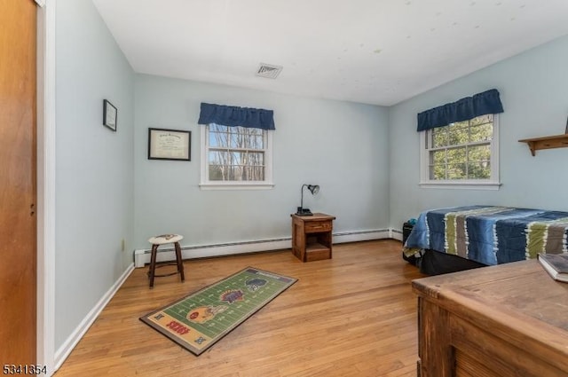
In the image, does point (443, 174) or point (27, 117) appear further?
point (443, 174)

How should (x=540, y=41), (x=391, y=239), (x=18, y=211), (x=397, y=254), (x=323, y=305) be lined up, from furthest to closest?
(x=391, y=239) > (x=397, y=254) > (x=540, y=41) > (x=323, y=305) > (x=18, y=211)

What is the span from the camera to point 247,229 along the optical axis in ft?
11.8

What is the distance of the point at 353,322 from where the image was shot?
71.9 inches

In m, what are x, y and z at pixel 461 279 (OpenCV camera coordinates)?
(0.47, 0.24, 0.64)

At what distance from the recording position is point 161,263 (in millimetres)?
2943

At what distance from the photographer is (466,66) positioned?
295 centimetres

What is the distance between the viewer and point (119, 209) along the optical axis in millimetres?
2498

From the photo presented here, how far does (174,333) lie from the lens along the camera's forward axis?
5.51ft

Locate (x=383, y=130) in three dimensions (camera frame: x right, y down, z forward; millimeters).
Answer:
(1847, -1067, 4473)

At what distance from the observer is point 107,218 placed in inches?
85.7

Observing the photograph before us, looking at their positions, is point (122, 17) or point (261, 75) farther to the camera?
point (261, 75)

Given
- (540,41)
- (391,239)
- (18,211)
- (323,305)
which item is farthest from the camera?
(391,239)

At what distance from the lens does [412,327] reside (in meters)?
1.76

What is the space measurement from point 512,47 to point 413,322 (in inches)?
118

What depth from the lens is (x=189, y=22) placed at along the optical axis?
7.07 feet

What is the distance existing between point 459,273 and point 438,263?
2.30 meters

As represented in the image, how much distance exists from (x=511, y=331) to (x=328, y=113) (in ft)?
13.0

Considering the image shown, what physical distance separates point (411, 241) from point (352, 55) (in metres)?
2.23

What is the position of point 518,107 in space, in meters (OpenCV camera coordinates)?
(2.62, -0.90, 2.70)

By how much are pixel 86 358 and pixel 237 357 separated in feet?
2.92

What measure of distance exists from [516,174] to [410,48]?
1.86 metres

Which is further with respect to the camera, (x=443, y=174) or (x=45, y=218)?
(x=443, y=174)
